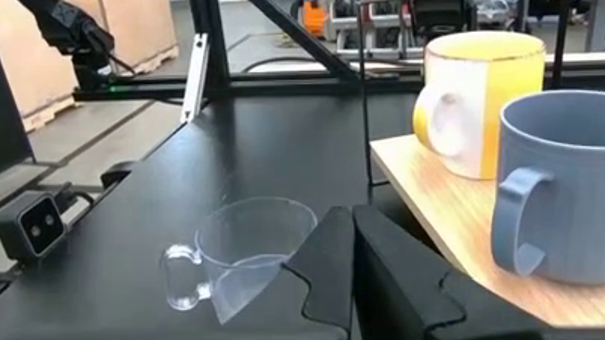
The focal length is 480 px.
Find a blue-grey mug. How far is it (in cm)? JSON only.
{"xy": [586, 163], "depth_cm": 23.1}
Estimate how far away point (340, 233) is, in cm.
8.7
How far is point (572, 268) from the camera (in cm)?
26.0
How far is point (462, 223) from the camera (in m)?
0.336
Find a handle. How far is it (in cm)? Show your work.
Position in the image: (518, 258)
Edges: (514, 272), (526, 167)
Size in pixels = sqrt((526 - 514)^2 + (272 - 167)^2) = 106 px
True size: about 5.6 cm
Distance = focal length * true size / size in pixels = 480 * 5.6 / 106 = 25.4 cm
